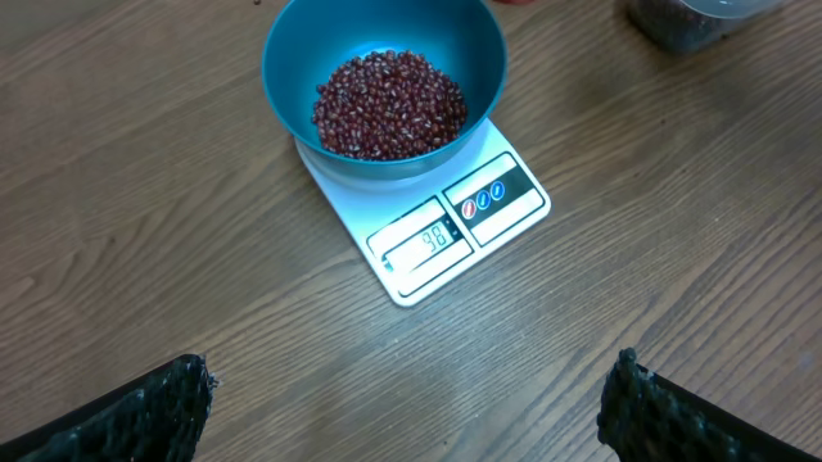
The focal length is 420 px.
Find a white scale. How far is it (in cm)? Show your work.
Location: (429, 222)
Edge pixels: (348, 228), (496, 129)
Apparent size = √((496 − 348)² + (228 − 129)²) = 178 px
Physical size ≈ 15.0 cm
Distance = focal length × physical size / apparent size = 420 × 15.0 / 178 = 35.4 cm
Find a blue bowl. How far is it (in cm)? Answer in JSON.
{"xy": [326, 31], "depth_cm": 32.5}
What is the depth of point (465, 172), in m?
0.344
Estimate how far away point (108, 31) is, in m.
0.427
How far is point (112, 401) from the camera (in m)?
0.069
